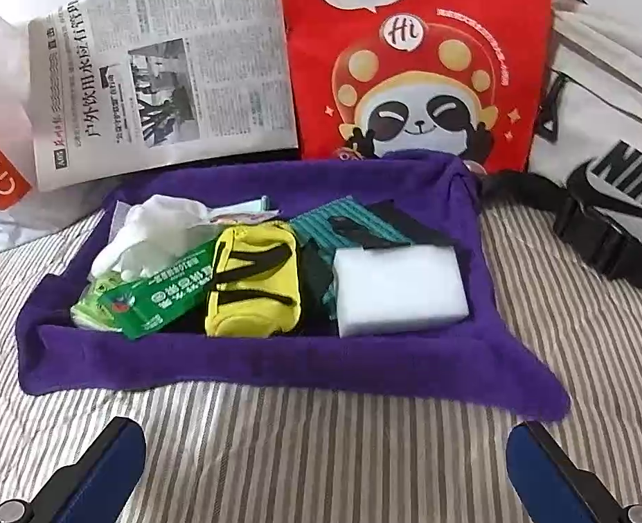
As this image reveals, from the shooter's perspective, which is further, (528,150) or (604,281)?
(528,150)

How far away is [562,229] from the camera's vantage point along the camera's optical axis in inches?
13.35

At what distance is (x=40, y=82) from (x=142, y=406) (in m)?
0.338

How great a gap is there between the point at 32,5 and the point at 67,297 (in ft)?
1.260

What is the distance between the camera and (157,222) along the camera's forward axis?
1.039 feet

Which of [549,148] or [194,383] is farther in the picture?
[549,148]

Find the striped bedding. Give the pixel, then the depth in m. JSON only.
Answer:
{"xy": [318, 521], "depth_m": 0.198}

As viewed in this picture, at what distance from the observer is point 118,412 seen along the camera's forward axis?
0.844ft

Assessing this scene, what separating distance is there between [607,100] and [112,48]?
45.4cm

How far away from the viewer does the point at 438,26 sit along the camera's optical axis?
312mm

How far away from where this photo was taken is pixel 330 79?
0.358 metres

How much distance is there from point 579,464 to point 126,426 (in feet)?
0.795

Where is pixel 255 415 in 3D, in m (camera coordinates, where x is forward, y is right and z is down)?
(0.250, -0.041, 0.095)

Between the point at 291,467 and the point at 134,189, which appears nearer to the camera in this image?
the point at 291,467

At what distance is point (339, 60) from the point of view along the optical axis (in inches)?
13.60

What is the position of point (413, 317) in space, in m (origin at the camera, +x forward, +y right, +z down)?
(0.252, 0.056, 0.033)

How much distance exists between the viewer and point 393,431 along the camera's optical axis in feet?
0.765

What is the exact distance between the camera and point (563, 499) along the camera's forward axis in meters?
0.070
